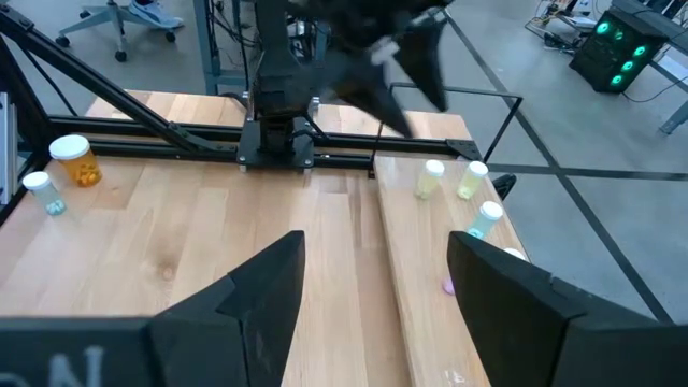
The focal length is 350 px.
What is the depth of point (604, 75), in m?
2.813
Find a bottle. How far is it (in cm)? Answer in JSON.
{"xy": [476, 171], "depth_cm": 50.3}
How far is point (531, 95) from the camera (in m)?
2.655
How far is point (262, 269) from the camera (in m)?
0.079
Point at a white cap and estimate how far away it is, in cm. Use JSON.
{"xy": [70, 146], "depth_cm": 47.6}
